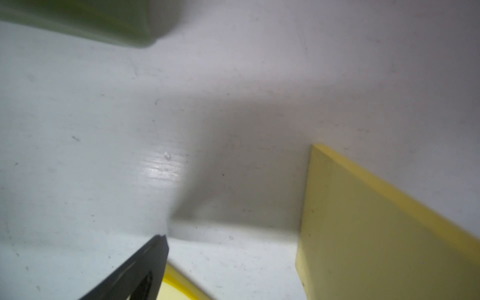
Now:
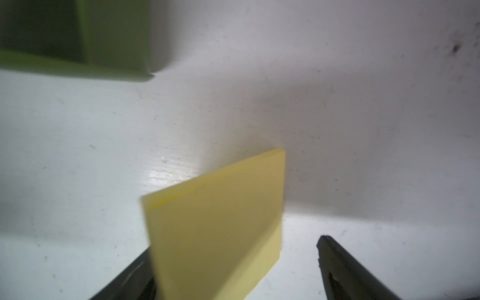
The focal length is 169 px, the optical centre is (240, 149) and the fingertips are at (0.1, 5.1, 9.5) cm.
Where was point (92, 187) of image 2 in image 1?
[77, 189]
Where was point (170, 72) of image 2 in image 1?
[176, 39]
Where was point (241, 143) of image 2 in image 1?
[268, 136]
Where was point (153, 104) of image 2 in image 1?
[153, 82]
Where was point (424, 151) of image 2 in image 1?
out of view
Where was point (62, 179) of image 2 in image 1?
[39, 178]
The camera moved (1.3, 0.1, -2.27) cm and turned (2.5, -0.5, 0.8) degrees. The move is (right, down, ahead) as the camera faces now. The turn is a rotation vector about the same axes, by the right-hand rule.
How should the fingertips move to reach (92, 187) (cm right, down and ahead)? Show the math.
In image 1: (77, 189)
Lens distortion: small
Without the rotation = (77, 189) rotated by (-2.5, 0.5, -0.8) degrees = (79, 199)
Shift in x = 79 - 92 = -13 px
Pixels from centre = 79 - 240 = -161 px
Depth = (focal length * move right - pixels from centre * move ahead) / shift = (169 * 1.3 - (-161) * (-2.27)) / (-13) = (219.7 - 365.47) / (-13) = -145.77 / (-13) = 11.2 cm
Right of the camera = (x - centre x) * depth / focal length = (92 - 240) * 11.2 / 169 = -9.8 cm
Down from the camera = (y - centre y) * depth / focal length = (187 - 149) * 11.2 / 169 = 2.5 cm
Offset = (right, down, depth) - fingertips = (-9.8, 2.5, 11.2) - (0.1, 5.1, 9.5) = (-9.9, -2.6, 1.7) cm
Between the fingers? no
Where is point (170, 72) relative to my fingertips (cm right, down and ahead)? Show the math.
In image 1: (176, 39)
Lens distortion: small
Without the rotation = (176, 39) rotated by (-2.5, 0.5, -0.8) degrees = (178, 50)
Shift in y = 50 - 72 = -22 px
Pixels from centre = 50 - 149 = -99 px
Depth = (focal length * move down - pixels from centre * move ahead) / shift = (169 * 0.1 - (-99) * (-2.27)) / (-22) = (16.9 - 224.73) / (-22) = -207.83 / (-22) = 9.4 cm
Right of the camera ≈ -4.0 cm
Down from the camera ≈ -4.0 cm
Offset = (right, down, depth) - fingertips = (-4.0, -4.0, 9.4) - (0.1, 5.1, 9.5) = (-4.1, -9.1, -0.1) cm
Between the fingers? no
